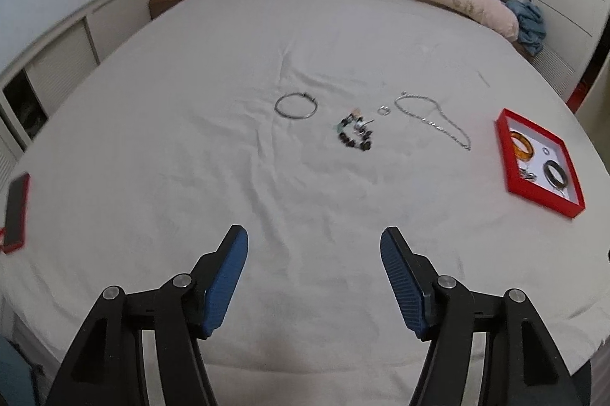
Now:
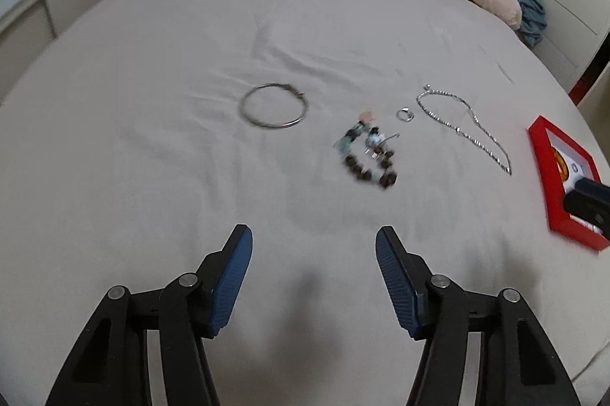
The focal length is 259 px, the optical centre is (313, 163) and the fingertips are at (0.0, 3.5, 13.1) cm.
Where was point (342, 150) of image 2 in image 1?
[338, 130]
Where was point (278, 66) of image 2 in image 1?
[298, 82]
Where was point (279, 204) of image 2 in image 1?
[297, 158]
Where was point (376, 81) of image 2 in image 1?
[365, 90]
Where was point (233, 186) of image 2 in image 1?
[272, 148]
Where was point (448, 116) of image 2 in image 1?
[418, 111]
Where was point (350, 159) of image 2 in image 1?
[342, 135]
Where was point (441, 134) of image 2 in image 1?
[410, 123]
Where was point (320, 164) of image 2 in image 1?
[324, 137]
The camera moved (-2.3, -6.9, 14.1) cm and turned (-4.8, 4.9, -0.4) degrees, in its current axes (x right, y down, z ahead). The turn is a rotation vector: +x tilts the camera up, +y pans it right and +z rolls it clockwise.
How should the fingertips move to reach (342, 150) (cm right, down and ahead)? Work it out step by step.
In image 1: (338, 130)
Lens distortion: small
Corrected for the turn = (338, 130) rotated by (4.8, -4.9, 0.4) degrees = (316, 108)
Shift in y = 108 - 150 = -42 px
Pixels from centre = 108 - 163 = -55 px
Depth = (focal length × move down - pixels from centre × move ahead) / shift = (259 × (-6.9) - (-55) × 14.1) / (-42) = (-1787.1 - (-775.5)) / (-42) = -1011.6 / (-42) = 24.1 cm
Right of the camera = (x - centre x) × depth / focal length = (342 - 313) × 24.1 / 259 = 2.7 cm
Down from the camera = (y - centre y) × depth / focal length = (150 - 163) × 24.1 / 259 = -1.2 cm
Offset = (right, down, depth) - fingertips = (2.7, -1.2, 24.1) - (0.0, 3.5, 13.1) = (2.7, -4.7, 11.0) cm
Between the fingers? no
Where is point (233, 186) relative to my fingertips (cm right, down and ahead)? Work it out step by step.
In image 1: (272, 148)
Lens distortion: small
Corrected for the turn = (272, 148) rotated by (4.8, -4.9, 0.4) degrees = (249, 125)
Shift in y = 125 - 186 = -61 px
Pixels from centre = 125 - 163 = -38 px
Depth = (focal length × move down - pixels from centre × move ahead) / shift = (259 × (-6.9) - (-38) × 14.1) / (-61) = (-1787.1 - (-535.8)) / (-61) = -1251.3 / (-61) = 20.5 cm
Right of the camera ≈ -6.6 cm
Down from the camera ≈ 1.8 cm
Offset = (right, down, depth) - fingertips = (-6.6, 1.8, 20.5) - (0.0, 3.5, 13.1) = (-6.6, -1.7, 7.4) cm
Between the fingers? no
